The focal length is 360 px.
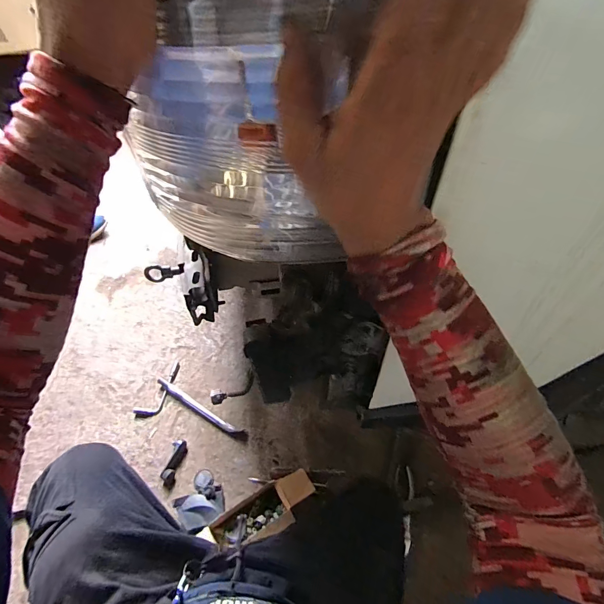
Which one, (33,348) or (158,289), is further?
(158,289)

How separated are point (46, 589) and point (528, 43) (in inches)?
50.87

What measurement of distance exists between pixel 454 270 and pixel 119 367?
116.3cm

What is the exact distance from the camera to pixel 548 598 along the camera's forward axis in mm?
191

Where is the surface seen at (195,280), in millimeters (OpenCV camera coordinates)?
(-221, -45, 741)

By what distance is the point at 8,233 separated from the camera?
0.21 metres

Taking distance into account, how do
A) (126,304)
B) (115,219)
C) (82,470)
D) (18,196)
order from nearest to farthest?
(18,196)
(82,470)
(126,304)
(115,219)

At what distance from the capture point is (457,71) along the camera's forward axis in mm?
163

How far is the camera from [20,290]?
21.6 centimetres

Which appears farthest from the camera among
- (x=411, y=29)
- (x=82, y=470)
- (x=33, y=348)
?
(x=82, y=470)

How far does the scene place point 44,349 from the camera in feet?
0.81

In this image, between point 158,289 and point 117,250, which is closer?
point 158,289

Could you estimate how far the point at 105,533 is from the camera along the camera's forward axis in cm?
49.3

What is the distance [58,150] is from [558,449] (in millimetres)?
344

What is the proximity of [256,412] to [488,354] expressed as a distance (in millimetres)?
933

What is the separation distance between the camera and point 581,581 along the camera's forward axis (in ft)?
0.63

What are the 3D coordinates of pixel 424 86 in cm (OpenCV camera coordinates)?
(5.4, -9.4, 15.7)

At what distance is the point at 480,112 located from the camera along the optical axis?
91.0 cm

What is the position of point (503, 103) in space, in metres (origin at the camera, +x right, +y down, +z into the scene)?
(0.494, -0.485, 0.877)

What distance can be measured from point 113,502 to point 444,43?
0.64 m

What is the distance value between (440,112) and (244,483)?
0.96m

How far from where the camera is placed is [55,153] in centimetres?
20.2
